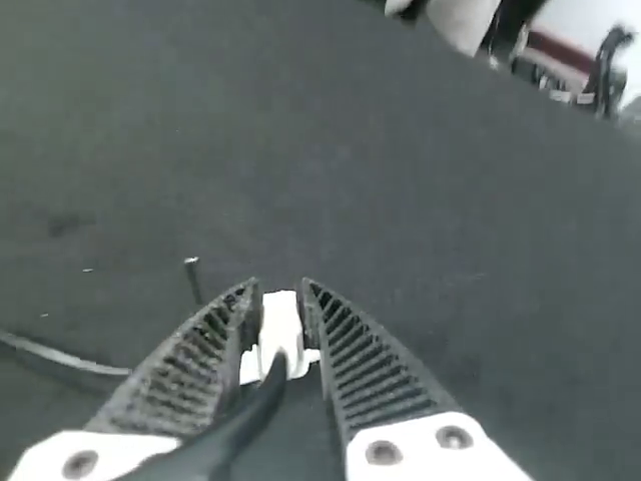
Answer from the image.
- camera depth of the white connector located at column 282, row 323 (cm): 12
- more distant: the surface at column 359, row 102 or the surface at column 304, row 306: surface at column 359, row 102
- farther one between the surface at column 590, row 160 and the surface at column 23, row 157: surface at column 590, row 160
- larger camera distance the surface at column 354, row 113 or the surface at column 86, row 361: surface at column 354, row 113
